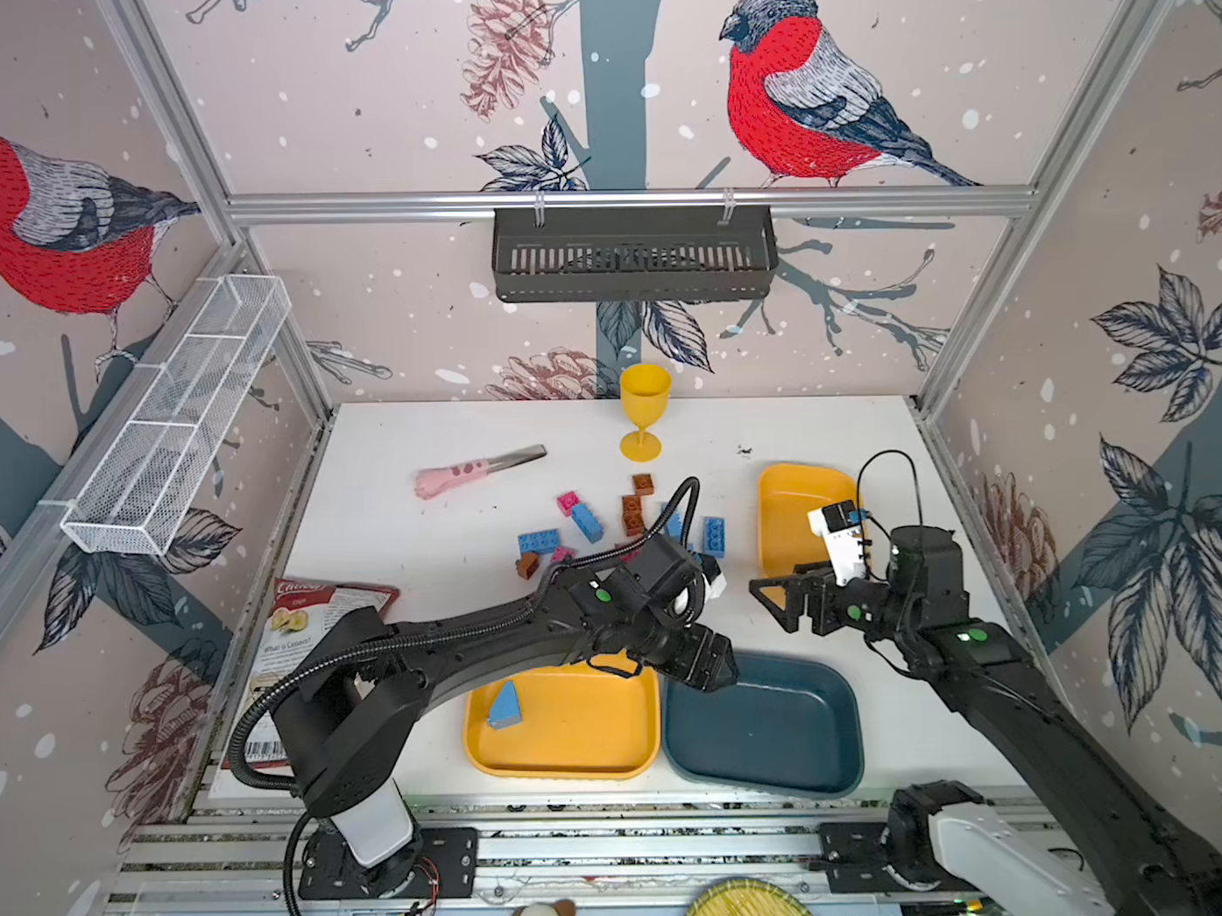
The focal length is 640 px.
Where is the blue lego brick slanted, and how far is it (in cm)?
(505, 711), 84.4 cm
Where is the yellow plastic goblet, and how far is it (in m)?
(642, 446), 1.181 m
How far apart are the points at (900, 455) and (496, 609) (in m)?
0.422
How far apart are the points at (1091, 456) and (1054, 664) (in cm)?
32.9
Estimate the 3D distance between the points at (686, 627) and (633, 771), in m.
0.190
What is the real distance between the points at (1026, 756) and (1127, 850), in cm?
9.0
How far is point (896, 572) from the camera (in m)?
0.658
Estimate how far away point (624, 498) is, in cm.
107.7
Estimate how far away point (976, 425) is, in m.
1.142
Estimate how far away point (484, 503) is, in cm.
110.2
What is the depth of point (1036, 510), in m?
0.975
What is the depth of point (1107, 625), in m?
0.836
